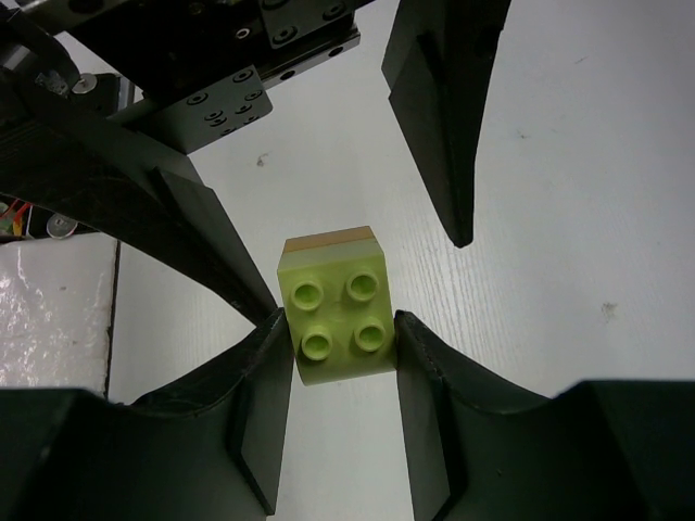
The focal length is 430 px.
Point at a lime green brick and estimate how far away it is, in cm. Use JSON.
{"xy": [333, 282], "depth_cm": 12.4}
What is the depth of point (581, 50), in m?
0.489
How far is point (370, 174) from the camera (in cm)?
43.1
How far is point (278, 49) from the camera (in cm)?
12.2
